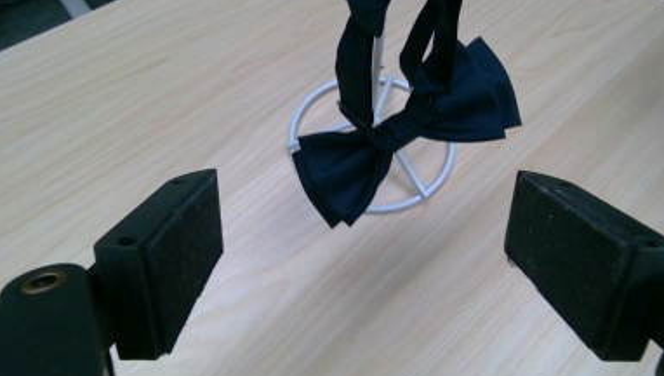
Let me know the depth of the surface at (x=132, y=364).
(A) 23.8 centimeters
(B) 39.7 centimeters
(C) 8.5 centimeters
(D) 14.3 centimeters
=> A
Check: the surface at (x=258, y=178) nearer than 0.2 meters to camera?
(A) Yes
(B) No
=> B
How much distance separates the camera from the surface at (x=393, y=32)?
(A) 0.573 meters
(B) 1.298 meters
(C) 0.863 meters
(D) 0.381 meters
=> D
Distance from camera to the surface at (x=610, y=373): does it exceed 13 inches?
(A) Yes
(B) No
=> B
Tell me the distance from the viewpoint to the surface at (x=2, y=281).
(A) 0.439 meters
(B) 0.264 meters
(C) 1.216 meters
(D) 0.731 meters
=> B
